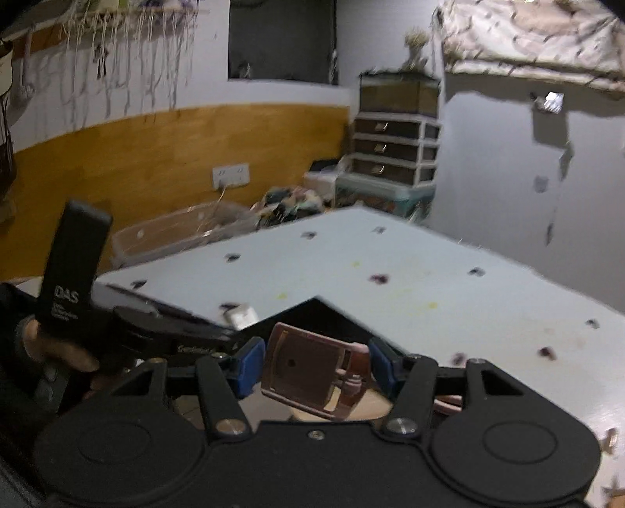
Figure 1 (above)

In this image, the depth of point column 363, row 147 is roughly 116.2 cm.
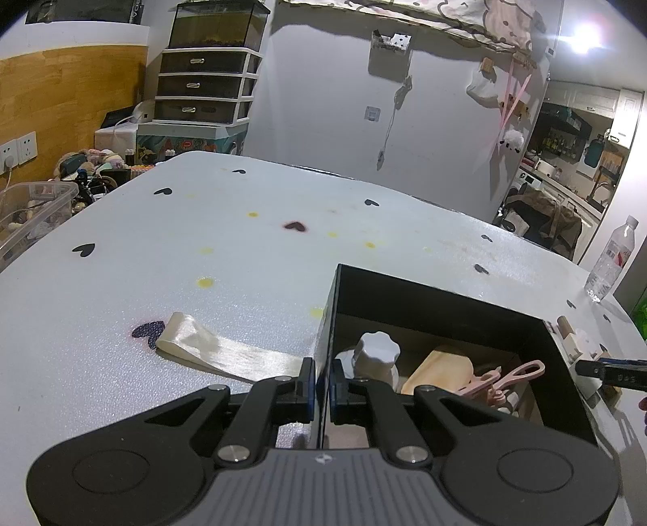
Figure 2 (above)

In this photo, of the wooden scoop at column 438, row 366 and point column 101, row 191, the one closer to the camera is the wooden scoop at column 438, row 366.
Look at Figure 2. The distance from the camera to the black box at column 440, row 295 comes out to 21.7 cm.
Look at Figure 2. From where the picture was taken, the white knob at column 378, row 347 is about 19.7 cm away.
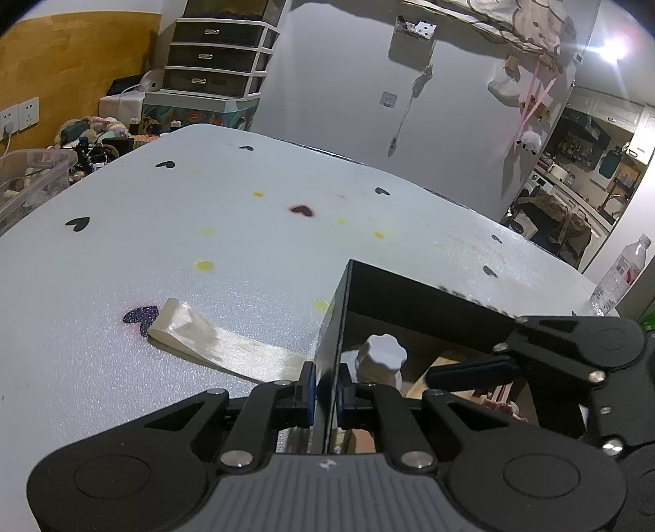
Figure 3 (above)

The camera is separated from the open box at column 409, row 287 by 20.5 cm.
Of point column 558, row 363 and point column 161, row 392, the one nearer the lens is point column 558, row 363.
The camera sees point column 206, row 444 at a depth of 7.1 cm.
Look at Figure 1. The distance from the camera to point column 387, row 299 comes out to 41.8 cm.
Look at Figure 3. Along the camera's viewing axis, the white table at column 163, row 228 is 26.9 cm out.
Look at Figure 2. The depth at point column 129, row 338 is 19.4 cm.
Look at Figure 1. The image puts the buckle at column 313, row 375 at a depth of 12.3 cm.
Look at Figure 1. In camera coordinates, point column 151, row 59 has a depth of 71.9 cm.
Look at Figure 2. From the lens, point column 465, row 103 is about 90.7 cm away.
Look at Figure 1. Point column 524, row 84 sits 70.7 cm from the camera.
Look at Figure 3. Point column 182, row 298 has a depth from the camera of 21.9 cm.
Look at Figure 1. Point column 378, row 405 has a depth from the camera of 22.6 cm.
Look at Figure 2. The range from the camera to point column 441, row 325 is 23.3 cm.
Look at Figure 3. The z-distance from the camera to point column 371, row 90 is 93.3 cm.
